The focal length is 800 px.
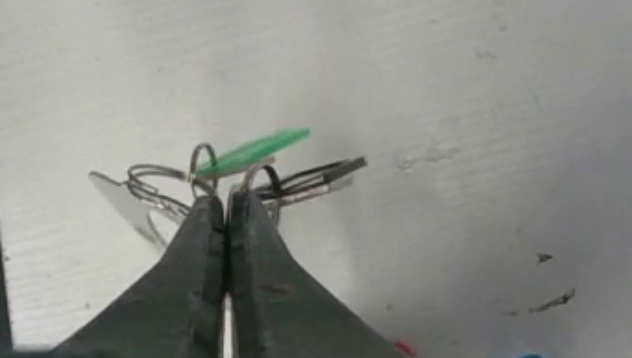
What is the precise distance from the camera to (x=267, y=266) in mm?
107

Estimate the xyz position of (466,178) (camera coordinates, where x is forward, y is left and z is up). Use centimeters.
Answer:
(31.0, -5.6, 0.1)

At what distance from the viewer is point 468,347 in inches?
12.15

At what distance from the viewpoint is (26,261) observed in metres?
0.35

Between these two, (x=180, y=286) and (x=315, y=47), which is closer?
(x=180, y=286)

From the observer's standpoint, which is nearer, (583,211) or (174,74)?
(583,211)

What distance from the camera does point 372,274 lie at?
31.7 cm

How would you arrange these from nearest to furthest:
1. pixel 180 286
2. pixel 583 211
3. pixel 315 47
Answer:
pixel 180 286 → pixel 583 211 → pixel 315 47

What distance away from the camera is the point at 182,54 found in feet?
1.11

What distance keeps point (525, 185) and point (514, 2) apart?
69mm

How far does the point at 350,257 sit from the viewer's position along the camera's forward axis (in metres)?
0.32

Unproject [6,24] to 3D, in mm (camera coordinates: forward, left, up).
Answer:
(361, 147, 73)

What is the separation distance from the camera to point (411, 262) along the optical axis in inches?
12.36

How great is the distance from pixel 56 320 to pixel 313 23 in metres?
0.17

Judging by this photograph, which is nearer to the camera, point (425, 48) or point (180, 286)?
point (180, 286)

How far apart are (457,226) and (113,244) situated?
146 millimetres

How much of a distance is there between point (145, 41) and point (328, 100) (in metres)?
0.09

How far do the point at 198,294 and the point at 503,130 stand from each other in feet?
0.75

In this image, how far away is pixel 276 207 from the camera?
1.069 feet

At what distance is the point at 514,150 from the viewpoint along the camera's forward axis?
12.04 inches

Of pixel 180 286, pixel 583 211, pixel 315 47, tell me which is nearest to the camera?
pixel 180 286

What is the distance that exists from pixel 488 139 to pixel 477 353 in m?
0.08

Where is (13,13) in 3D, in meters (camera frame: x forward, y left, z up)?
(0.360, 0.143, 0.078)
